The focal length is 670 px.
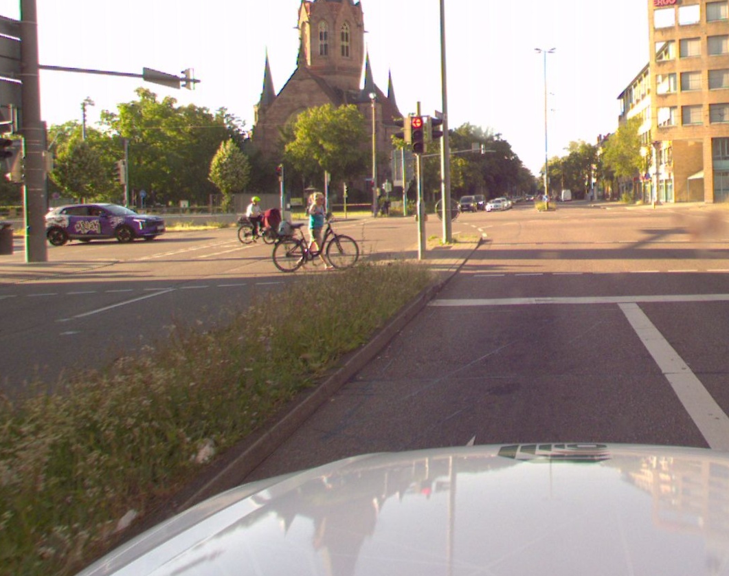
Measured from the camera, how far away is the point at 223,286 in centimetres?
1316

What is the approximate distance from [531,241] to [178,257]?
10287 millimetres

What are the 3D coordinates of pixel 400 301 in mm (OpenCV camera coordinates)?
(557, 174, 8952)

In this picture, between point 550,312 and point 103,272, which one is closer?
point 550,312

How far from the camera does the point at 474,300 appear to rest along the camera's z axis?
951cm

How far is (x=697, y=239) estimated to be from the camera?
1648cm

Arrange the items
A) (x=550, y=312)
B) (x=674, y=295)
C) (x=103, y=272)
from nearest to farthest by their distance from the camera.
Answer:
1. (x=550, y=312)
2. (x=674, y=295)
3. (x=103, y=272)

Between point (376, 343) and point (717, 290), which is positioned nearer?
point (376, 343)

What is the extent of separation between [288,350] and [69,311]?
6.73 meters

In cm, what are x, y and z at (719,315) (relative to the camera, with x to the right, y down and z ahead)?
(419, 39, 724)

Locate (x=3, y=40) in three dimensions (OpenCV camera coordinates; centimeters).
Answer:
(-972, -702, 2140)

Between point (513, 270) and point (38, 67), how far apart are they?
16.3m

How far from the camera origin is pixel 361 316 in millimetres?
7665

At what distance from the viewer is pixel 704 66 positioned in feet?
197

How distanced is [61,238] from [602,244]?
22.4 m

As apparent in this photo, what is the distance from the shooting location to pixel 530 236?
66.1ft

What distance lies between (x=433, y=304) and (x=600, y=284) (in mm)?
2794

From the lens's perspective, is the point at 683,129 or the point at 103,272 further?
the point at 683,129

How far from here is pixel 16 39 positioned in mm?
21405

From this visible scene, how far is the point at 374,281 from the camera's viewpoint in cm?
952

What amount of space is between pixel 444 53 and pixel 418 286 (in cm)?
1053

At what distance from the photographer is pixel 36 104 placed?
71.0ft

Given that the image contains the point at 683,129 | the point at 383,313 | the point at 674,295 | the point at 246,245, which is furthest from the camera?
the point at 683,129
